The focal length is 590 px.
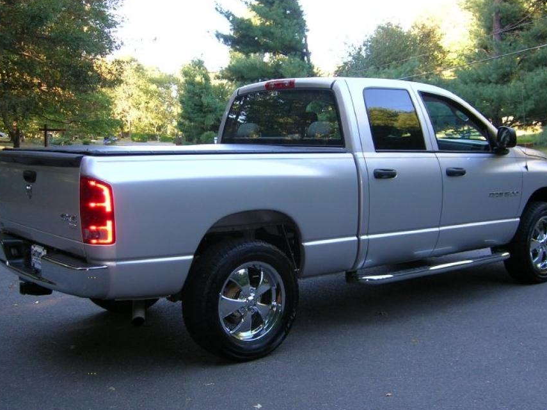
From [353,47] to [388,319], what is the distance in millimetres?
37095

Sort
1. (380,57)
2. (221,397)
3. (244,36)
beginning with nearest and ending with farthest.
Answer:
1. (221,397)
2. (244,36)
3. (380,57)

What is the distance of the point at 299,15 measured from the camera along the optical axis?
1232 inches

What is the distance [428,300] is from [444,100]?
194cm

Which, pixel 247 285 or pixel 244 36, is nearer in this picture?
pixel 247 285

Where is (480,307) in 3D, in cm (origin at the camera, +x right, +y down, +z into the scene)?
(191, 95, 541)

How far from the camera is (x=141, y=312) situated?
394 centimetres

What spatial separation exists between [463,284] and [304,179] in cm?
295

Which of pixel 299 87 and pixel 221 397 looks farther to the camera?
pixel 299 87

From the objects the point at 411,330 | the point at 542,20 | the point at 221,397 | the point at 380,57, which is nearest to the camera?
the point at 221,397

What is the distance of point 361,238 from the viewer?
184 inches

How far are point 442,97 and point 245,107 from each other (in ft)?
6.18

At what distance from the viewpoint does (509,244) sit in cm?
606

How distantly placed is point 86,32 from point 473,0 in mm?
17160

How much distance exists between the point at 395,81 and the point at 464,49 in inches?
960

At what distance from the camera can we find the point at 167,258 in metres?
3.75

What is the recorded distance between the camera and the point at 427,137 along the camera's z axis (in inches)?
206

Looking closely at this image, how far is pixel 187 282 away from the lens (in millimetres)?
3970

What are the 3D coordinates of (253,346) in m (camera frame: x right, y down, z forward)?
(-0.14, 0.99, 4.15)

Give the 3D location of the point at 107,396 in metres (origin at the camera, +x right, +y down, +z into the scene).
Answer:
(-1.00, 1.16, 3.61)

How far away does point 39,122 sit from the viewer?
2872 centimetres

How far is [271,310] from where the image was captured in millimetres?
4278

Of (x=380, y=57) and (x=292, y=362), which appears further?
(x=380, y=57)
